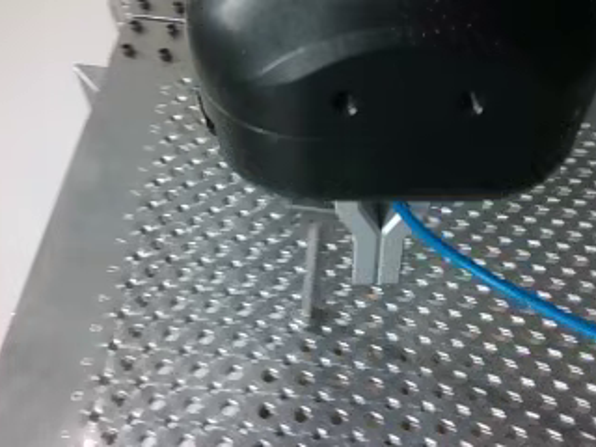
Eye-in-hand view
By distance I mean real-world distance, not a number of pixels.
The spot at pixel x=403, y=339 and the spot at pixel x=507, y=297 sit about 7.7 centimeters from each other.
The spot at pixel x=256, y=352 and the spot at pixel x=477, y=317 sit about 14.1 centimeters from each other.
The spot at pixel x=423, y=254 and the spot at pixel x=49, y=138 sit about 28.5 centimeters from each other.
